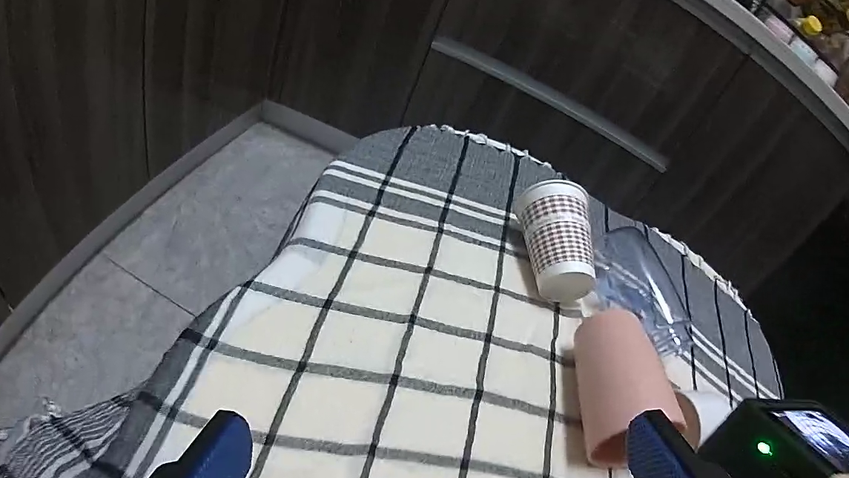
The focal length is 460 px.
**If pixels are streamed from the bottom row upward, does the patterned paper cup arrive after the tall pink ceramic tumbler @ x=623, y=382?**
yes

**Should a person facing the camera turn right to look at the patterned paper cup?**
no

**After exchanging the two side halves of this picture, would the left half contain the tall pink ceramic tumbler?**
yes

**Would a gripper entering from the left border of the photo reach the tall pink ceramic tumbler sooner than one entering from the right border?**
no

